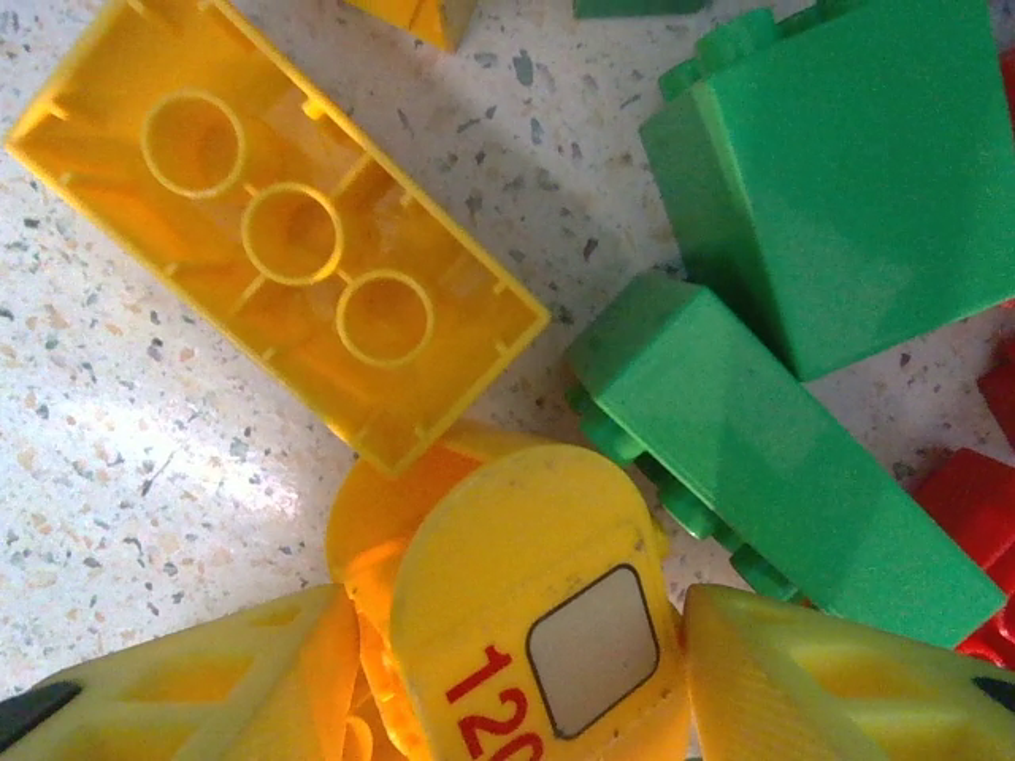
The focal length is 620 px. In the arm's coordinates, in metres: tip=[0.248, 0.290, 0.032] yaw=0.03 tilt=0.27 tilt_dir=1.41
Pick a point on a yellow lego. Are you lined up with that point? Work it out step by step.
Yellow lego: pixel (532, 539)
Spot straight below the gripper: (519, 617)
Error right in the picture ≈ 0.001 m
Error up in the picture ≈ 0.020 m
Picture right, in the arm's axes = (cos(yaw), sin(yaw)) = (cos(0.03), sin(0.03)) = (1.000, 0.030)
Picture up, in the arm's axes = (-sin(yaw), cos(yaw)) = (-0.030, 1.000)
Move = error right × picture right + error up × picture up = 0.001 × (1.000, 0.030) + 0.020 × (-0.030, 1.000) = (0.000, 0.020) m
Target = tip + move = (0.248, 0.290) + (0.000, 0.020) = (0.248, 0.310) m
Distance to move = √(0.000² + 0.020²) = 0.02000 m
Lined up (within 0.02 m)? 0.02000 ≥ 0.02, so no
